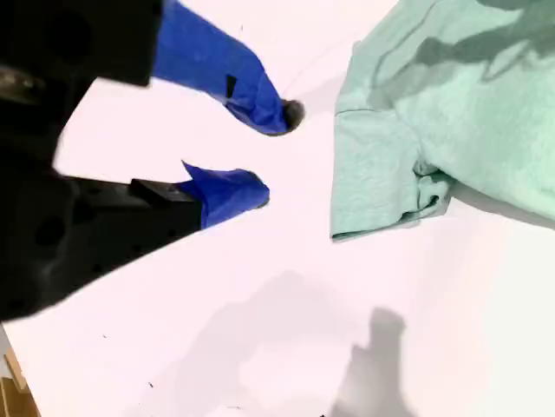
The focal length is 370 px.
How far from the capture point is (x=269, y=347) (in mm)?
189

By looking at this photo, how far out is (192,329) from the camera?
235 millimetres

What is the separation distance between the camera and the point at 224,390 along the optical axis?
0.647 feet

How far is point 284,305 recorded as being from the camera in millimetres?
193

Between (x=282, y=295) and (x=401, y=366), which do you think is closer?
(x=401, y=366)

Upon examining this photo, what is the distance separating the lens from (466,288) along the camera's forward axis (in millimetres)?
139

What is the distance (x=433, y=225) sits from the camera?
15.8 cm

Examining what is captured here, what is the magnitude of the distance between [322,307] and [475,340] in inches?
2.67

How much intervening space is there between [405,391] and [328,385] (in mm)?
35

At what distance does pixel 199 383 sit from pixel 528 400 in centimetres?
16.3

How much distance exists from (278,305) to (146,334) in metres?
0.126

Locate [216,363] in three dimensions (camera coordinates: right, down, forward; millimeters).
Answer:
(-44, 99, 209)

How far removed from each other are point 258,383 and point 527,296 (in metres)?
0.127

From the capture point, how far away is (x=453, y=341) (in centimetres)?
13.5

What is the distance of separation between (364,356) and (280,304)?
0.055 metres

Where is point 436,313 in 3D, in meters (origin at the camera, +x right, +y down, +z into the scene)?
(0.053, 0.047, 0.143)

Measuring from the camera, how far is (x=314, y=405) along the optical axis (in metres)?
0.160

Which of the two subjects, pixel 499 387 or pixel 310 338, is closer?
pixel 499 387

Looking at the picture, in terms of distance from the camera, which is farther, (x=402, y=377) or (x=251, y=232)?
(x=251, y=232)

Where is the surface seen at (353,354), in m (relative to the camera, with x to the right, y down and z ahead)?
(0.024, 0.071, 0.158)

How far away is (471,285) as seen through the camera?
5.46 inches
